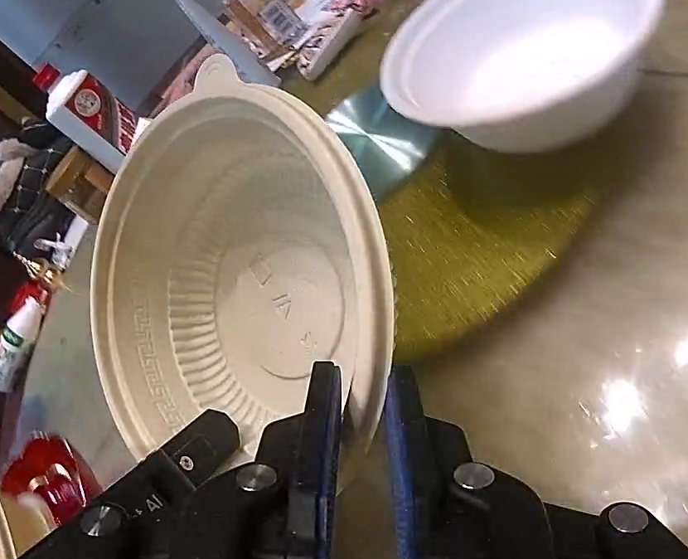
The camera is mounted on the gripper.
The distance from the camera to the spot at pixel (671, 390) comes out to 0.17 meters.
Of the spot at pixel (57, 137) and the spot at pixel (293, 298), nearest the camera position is the spot at pixel (293, 298).
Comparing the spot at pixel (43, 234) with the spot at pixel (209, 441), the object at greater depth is the spot at pixel (43, 234).
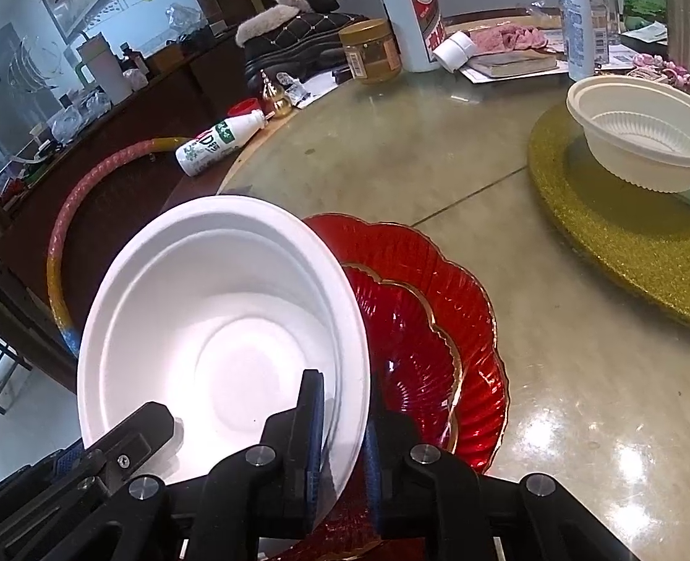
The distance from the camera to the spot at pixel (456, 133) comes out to 0.38 meters.
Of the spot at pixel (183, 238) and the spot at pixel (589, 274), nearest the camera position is the spot at pixel (183, 238).
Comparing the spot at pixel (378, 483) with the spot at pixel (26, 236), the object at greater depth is the spot at pixel (26, 236).
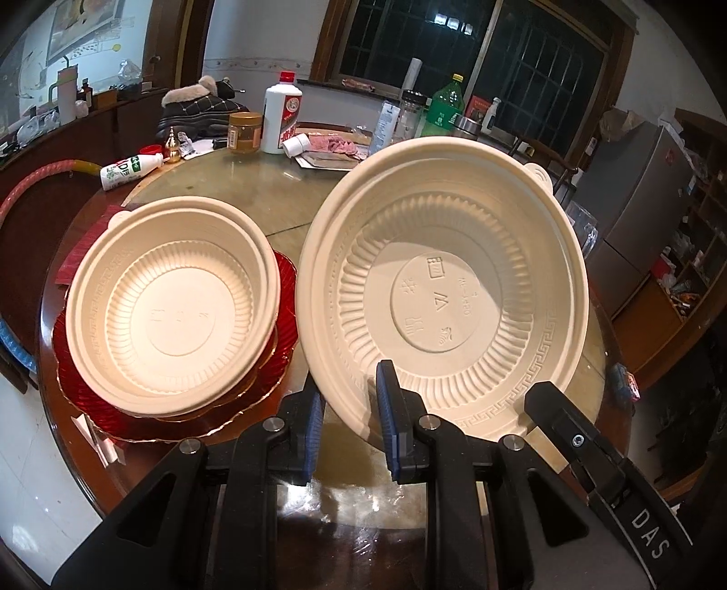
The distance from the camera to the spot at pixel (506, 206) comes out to 0.13 meters.
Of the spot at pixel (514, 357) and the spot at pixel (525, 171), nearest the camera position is the spot at pixel (525, 171).
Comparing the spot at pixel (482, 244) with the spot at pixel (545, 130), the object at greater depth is the spot at pixel (545, 130).
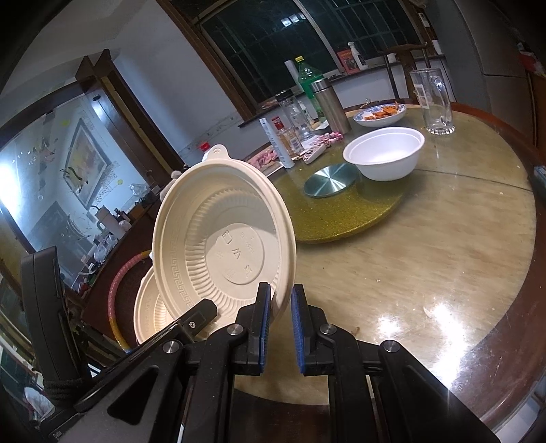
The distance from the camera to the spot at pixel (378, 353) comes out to 0.07 meters.
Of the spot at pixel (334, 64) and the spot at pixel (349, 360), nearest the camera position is the spot at pixel (349, 360).
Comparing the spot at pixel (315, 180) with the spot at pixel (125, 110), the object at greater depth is the spot at pixel (125, 110).
